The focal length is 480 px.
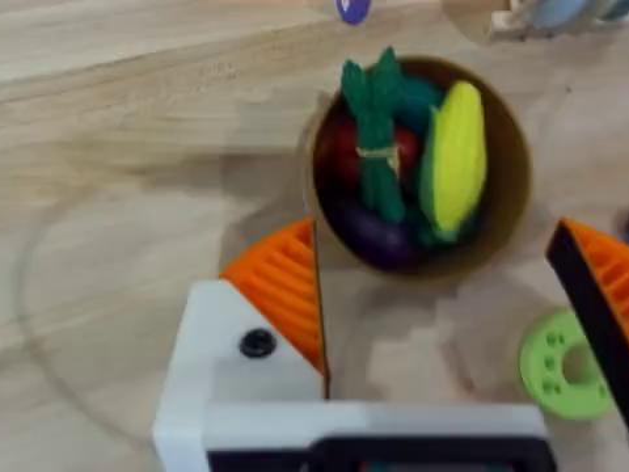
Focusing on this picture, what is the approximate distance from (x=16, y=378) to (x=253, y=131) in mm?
245

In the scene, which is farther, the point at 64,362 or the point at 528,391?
the point at 528,391

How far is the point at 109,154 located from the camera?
359 millimetres

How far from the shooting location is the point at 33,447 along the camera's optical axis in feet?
1.08

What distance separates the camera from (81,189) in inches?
13.91

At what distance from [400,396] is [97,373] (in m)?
0.23

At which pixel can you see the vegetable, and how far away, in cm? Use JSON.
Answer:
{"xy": [376, 137], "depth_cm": 30.6}

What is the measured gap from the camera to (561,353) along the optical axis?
382mm

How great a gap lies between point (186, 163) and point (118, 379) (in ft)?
0.54

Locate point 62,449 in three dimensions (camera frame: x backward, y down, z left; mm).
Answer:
(-332, 148, 175)

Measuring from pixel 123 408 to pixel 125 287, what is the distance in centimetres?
8.6

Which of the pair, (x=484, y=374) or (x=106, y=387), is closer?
(x=106, y=387)

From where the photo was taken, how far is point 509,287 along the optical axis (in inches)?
15.52

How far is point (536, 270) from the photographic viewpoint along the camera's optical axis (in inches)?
15.74

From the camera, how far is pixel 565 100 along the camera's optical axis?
42.3 cm

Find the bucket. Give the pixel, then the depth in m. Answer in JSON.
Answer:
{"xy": [501, 223], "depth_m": 0.313}

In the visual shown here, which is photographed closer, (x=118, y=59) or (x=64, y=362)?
(x=64, y=362)

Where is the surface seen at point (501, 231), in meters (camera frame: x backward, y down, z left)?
(-0.312, -0.003, -0.123)

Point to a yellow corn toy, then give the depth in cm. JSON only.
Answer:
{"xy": [455, 157], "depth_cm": 27.8}

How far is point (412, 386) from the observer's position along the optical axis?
37.3 centimetres
